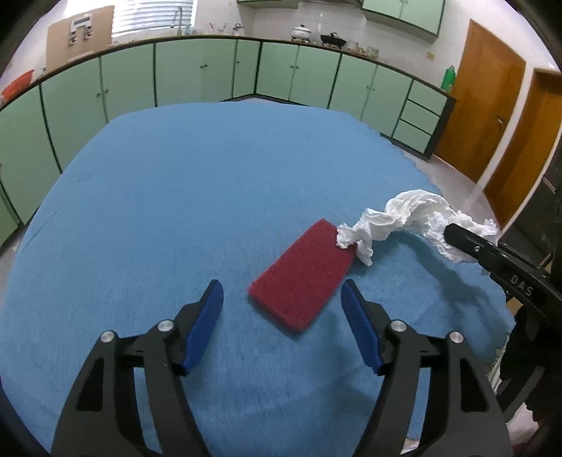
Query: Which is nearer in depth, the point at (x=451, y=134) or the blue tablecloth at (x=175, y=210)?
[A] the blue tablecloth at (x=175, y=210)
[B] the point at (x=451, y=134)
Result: A
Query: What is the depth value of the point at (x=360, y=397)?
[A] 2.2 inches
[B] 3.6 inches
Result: B
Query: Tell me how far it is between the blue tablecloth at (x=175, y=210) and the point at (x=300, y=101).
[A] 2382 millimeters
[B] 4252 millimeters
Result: A
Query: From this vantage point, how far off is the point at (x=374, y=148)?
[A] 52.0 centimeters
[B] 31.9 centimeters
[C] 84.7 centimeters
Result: B
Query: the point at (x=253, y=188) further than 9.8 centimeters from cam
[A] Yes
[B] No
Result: A
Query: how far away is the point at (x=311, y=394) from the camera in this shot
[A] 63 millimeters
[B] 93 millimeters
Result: B
